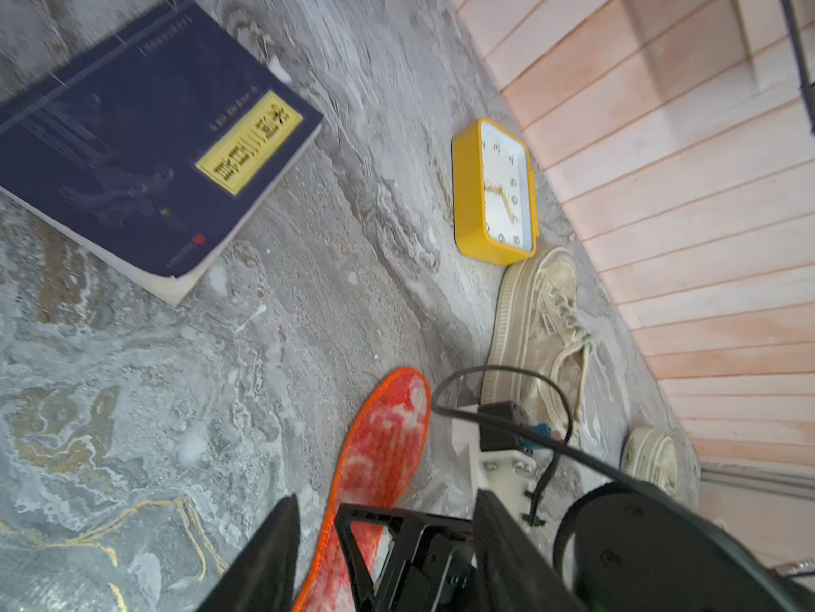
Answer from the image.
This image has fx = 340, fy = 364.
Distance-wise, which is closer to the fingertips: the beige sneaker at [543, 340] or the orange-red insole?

orange-red insole

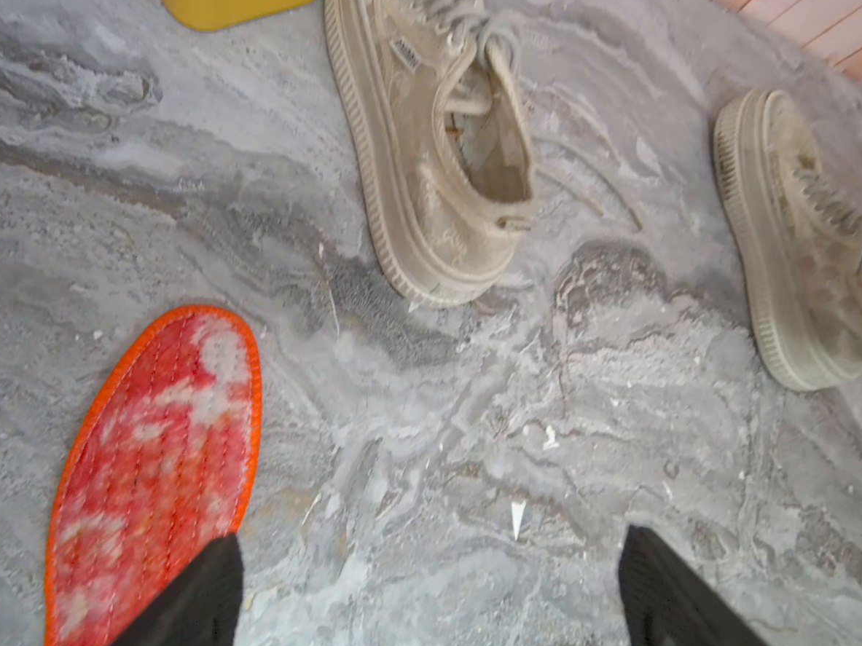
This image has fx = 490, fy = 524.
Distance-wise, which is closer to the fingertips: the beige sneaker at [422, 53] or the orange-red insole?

orange-red insole

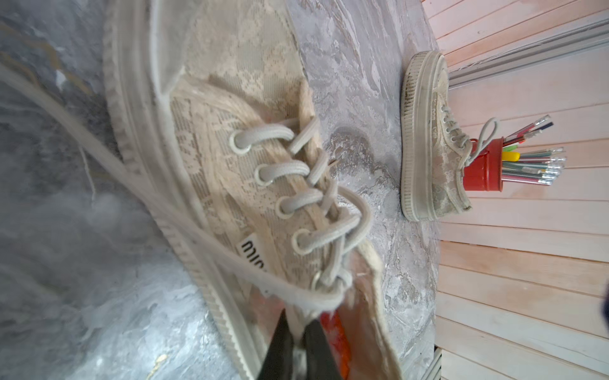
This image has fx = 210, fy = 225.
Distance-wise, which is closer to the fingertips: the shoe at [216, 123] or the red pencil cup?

shoe

